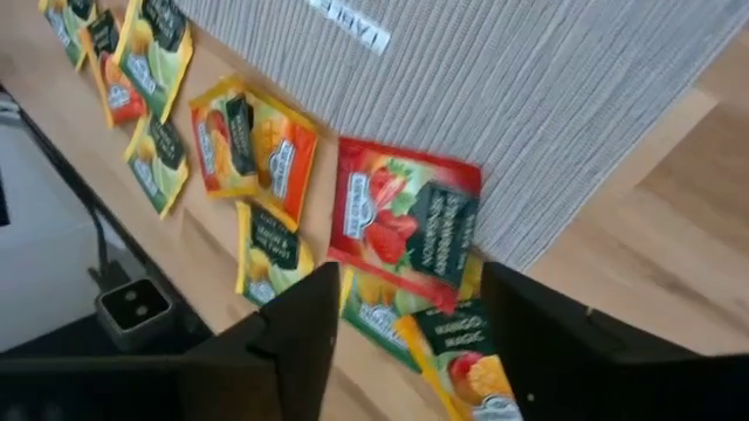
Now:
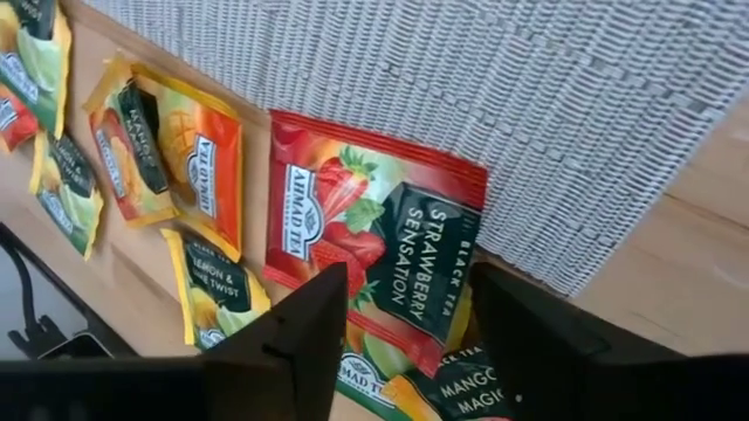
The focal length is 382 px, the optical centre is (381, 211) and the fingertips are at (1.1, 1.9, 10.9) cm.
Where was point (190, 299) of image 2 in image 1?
[247, 257]
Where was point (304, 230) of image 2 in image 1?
[361, 218]
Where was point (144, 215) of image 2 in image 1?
[225, 189]
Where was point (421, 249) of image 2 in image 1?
[441, 225]
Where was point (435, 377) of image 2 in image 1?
[435, 318]
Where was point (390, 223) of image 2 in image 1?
[421, 209]
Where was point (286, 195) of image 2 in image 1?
[348, 194]
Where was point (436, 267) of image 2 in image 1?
[451, 236]
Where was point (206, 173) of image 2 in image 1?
[283, 167]
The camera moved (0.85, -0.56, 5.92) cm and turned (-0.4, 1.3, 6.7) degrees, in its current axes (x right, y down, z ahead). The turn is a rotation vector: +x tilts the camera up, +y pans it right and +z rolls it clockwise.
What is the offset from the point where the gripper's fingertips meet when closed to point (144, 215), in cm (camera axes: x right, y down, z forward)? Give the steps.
Match in image 1: (225, 189)
Lens distortion: small
Without the rotation = (225, 189) rotated by (0.4, -1.3, -6.7) degrees = (213, 205)
Parallax in x = 213 - 144 = 69 px
Pixels from centre = 213 - 381 = -168 px
Depth = (focal length * move right - pixels from centre * move ahead) / parallax = (382 * 0.85 - (-168) * 5.92) / 69 = (324.7 - (-994.56)) / 69 = 1319.26 / 69 = 19.1 cm
Right of the camera = (x - centre x) * depth / focal length = (144 - 381) * 19.1 / 382 = -11.9 cm
Down from the camera = (y - centre y) * depth / focal length = (215 - 211) * 19.1 / 382 = 0.2 cm
Offset = (right, down, depth) - fingertips = (-11.9, 0.2, 19.1) - (1.1, 1.9, 10.9) = (-13.0, -1.7, 8.2) cm
Would closing now pinch that exact spot? no
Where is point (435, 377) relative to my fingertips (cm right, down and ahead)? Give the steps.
Match in image 1: (435, 318)
Lens distortion: small
Without the rotation = (435, 318) rotated by (0.4, -1.3, -6.7) degrees = (438, 308)
Parallax in y = 308 - 377 = -69 px
Pixels from centre = 308 - 211 = 97 px
Depth = (focal length * move down - pixels from centre * move ahead) / parallax = (382 * (-0.56) - 97 * 5.92) / (-69) = (-213.92 - 574.24) / (-69) = -788.16 / (-69) = 11.4 cm
Right of the camera = (x - centre x) * depth / focal length = (435 - 381) * 11.4 / 382 = 1.6 cm
Down from the camera = (y - centre y) * depth / focal length = (377 - 211) * 11.4 / 382 = 5.0 cm
Offset = (right, down, depth) - fingertips = (1.6, 5.0, 11.4) - (1.1, 1.9, 10.9) = (0.5, 3.1, 0.5) cm
Would closing now pinch that exact spot? no
